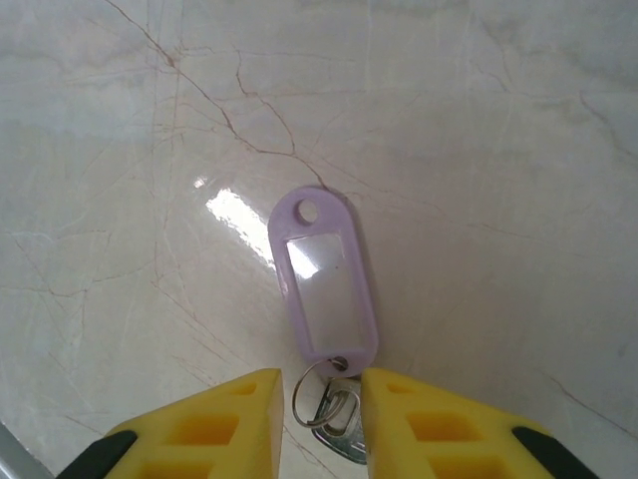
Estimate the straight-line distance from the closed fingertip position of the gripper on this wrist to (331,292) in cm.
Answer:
2.3

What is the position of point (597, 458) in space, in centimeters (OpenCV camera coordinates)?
(6.3, 4.9, 8.7)

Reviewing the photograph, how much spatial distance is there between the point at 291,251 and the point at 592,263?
0.214 ft

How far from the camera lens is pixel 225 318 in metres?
0.108

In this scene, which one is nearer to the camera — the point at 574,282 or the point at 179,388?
the point at 574,282

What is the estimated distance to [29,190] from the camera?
0.120 m

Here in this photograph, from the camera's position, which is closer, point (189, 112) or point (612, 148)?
point (612, 148)

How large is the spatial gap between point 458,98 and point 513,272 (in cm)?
3.9

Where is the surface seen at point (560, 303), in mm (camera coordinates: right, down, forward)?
(52, 13, 83)

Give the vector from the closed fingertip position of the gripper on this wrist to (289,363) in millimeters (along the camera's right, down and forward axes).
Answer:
(-8, -2, 12)

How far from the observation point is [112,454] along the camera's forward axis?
5.8 cm

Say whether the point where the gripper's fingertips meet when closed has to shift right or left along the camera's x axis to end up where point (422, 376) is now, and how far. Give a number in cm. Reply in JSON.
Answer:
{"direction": "right", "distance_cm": 2.5}

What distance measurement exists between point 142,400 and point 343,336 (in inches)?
2.82

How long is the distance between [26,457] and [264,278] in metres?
0.126

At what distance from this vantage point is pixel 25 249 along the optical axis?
4.93 inches

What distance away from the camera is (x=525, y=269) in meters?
0.083

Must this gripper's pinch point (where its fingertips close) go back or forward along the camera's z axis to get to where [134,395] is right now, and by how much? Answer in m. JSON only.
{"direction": "forward", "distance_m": 0.031}

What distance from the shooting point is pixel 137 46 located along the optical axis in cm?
10.0

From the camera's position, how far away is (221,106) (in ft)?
0.317

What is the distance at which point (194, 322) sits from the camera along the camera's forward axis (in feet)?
0.364

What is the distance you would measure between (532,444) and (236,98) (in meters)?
0.091

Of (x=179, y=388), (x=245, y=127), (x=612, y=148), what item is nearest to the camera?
(x=612, y=148)

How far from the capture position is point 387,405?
71 mm

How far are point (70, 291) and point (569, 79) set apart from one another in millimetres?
144

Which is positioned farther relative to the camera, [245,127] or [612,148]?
[245,127]

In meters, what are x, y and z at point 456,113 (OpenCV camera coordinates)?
(0.030, -0.027, 0.082)

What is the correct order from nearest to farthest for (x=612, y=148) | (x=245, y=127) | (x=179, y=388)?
(x=612, y=148), (x=245, y=127), (x=179, y=388)
